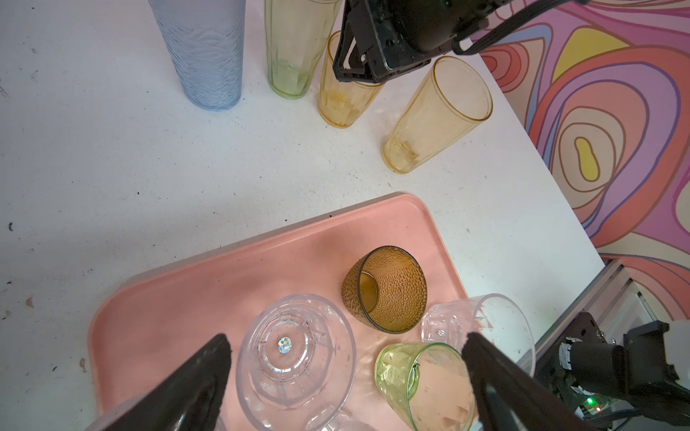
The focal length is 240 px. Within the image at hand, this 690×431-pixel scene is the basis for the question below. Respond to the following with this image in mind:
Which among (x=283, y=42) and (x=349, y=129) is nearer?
(x=283, y=42)

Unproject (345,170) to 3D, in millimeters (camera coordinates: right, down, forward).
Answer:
(-2, -55, 347)

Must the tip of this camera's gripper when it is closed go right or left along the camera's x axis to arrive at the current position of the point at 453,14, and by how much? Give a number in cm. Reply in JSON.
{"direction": "right", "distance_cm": 6.8}

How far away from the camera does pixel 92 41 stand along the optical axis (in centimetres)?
27.8

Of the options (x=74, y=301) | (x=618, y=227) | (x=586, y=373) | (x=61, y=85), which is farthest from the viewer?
(x=618, y=227)

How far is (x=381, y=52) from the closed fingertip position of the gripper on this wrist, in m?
0.173

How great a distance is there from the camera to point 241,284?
0.822 feet

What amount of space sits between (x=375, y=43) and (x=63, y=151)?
1.013 ft

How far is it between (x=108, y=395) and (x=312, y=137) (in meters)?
0.313

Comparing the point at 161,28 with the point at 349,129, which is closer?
the point at 161,28

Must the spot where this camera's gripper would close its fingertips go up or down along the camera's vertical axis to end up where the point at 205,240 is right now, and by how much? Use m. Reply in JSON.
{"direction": "up", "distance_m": 0.023}

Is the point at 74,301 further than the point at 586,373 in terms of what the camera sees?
No

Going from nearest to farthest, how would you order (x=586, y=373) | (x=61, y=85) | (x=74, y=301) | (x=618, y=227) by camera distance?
(x=74, y=301) → (x=61, y=85) → (x=586, y=373) → (x=618, y=227)

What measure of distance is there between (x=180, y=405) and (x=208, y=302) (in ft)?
0.613

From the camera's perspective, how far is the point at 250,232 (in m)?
0.273

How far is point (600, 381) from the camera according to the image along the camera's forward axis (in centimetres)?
31.9

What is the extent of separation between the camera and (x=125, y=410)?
0.589 ft

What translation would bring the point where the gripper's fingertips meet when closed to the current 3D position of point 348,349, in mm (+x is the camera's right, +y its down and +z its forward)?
(2, 49, 95)

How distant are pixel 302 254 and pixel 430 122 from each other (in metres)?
0.206

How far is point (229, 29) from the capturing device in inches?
8.71

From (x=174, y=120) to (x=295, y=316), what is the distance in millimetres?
253

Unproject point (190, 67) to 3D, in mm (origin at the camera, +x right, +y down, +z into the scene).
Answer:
(-158, -136, 244)

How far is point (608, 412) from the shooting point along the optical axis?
36.1 centimetres

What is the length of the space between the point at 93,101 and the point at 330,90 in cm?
25.8

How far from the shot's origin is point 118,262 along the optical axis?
223 millimetres

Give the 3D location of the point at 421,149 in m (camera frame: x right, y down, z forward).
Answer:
(0.097, -0.076, 0.315)

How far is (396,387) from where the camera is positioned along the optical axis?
0.214 metres
